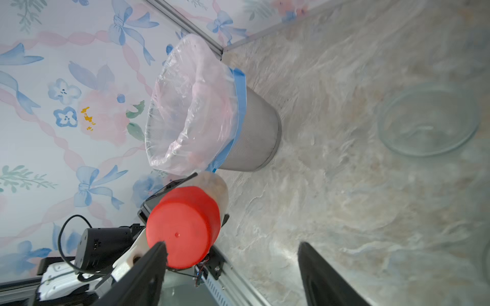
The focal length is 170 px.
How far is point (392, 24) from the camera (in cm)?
33.5
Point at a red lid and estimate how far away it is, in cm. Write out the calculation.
Pixel: (184, 223)
Edges: (158, 204), (209, 249)
Apparent span = √((209 - 158)² + (249 - 204)²) = 68 px
Real span ≈ 6.0 cm
Distance from the camera = focal length · real span / apparent span = 170 · 6.0 / 68 = 15.0 cm
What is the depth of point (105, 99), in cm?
61.1
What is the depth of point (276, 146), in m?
0.472
